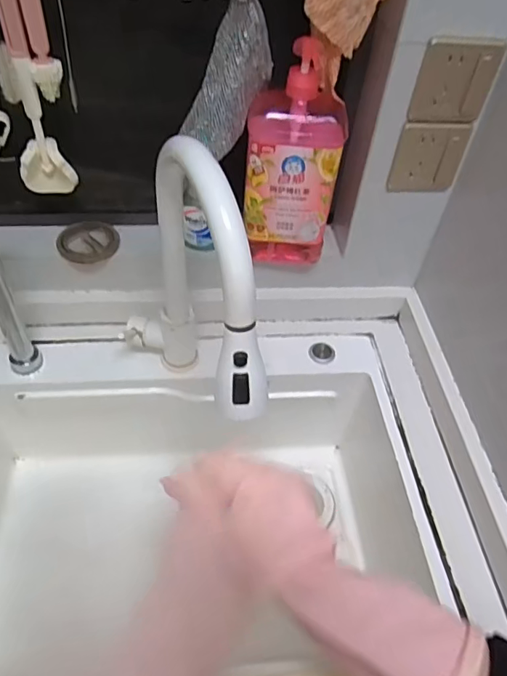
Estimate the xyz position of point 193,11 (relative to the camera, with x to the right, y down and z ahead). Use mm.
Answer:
(-76, -416, 658)

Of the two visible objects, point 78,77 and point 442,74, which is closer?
point 442,74

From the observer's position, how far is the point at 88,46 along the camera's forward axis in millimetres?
640

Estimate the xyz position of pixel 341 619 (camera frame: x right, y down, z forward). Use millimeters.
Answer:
(59, 188, 346)

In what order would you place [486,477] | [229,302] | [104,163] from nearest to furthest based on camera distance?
1. [229,302]
2. [486,477]
3. [104,163]

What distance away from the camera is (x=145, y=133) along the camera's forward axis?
0.73m

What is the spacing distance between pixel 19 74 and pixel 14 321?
0.965ft

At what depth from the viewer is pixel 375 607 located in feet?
1.16

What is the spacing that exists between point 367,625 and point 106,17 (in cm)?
69.3

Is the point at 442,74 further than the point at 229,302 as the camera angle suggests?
Yes

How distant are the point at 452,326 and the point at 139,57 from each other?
56.8 centimetres

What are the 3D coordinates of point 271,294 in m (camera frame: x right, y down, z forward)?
(0.029, -0.069, 0.831)

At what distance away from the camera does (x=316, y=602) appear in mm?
353

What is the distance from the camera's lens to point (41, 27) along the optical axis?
0.53 metres

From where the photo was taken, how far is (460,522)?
2.046 ft

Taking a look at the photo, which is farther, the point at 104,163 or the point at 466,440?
the point at 104,163

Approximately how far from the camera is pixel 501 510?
572 mm

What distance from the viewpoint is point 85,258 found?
2.284 feet

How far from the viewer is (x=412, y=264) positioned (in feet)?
2.60

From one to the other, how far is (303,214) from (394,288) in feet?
0.77

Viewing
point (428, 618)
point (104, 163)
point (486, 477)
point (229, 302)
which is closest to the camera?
point (428, 618)

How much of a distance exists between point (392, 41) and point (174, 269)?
1.120 ft

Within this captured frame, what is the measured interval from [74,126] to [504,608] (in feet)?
2.55
